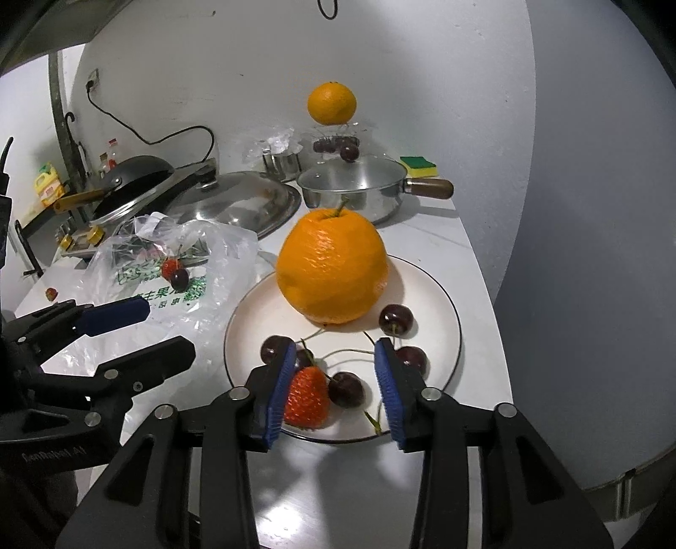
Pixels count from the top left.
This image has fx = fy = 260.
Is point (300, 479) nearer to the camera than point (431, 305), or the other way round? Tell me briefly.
Between point (300, 479) and point (431, 305), the nearer to the camera turns out to be point (300, 479).
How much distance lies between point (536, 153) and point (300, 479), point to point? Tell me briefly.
A straight line from point (536, 153) to point (300, 479) would be 0.525 m long.
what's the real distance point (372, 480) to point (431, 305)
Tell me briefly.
The distance from point (372, 480) to point (431, 305) is 0.147 m.
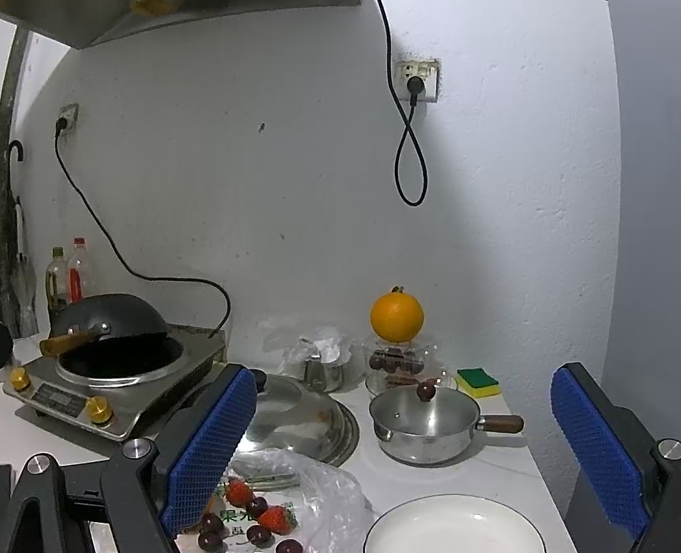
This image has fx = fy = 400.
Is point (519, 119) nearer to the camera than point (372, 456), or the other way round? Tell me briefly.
Between point (519, 119) and point (372, 456), the nearer to the camera turns out to be point (372, 456).
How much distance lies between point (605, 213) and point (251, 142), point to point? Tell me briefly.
A straight line from point (605, 213) to point (251, 142) would be 0.802 m long.
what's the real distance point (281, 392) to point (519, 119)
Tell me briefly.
The distance from point (281, 392) to point (519, 119) is 0.704 m.
